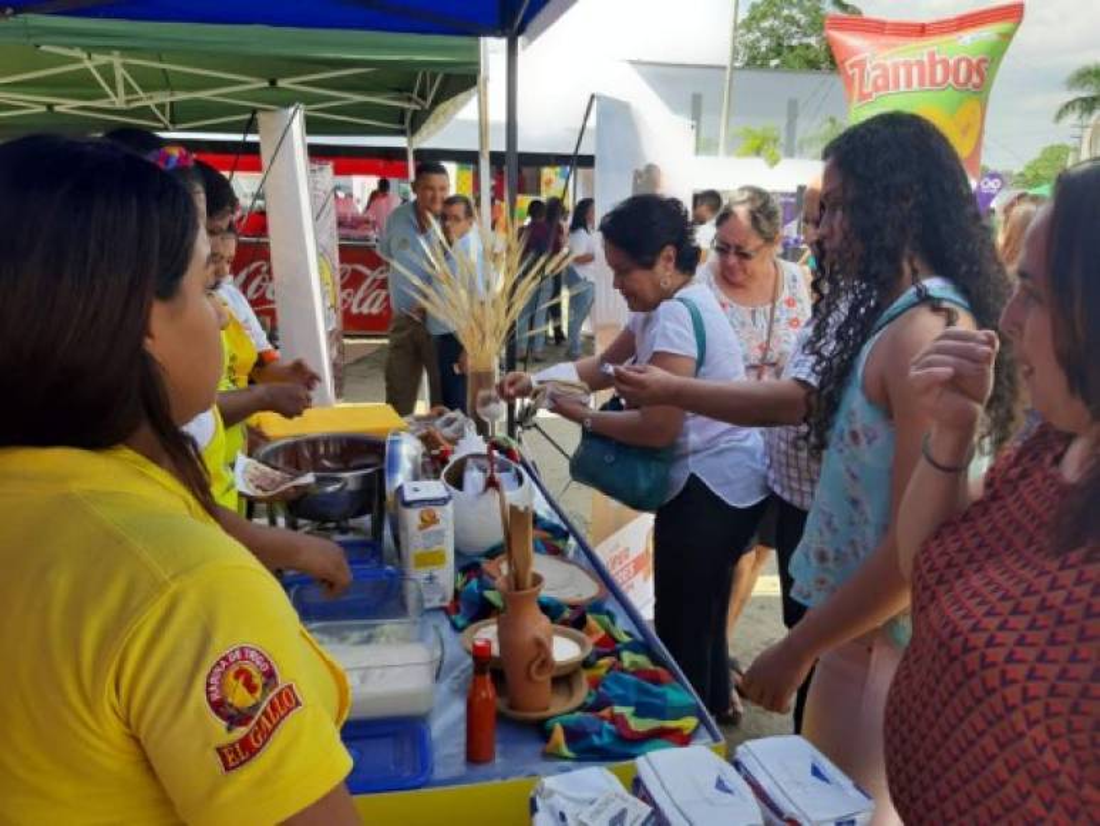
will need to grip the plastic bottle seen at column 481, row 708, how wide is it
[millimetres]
47 mm

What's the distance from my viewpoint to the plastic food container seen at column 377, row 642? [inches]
77.7 in

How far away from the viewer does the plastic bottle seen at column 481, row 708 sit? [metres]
1.807 m

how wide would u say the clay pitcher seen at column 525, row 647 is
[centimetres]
8.5 cm

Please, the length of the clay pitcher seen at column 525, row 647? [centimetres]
22.5 cm

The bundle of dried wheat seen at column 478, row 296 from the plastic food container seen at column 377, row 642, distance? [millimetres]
1525 mm

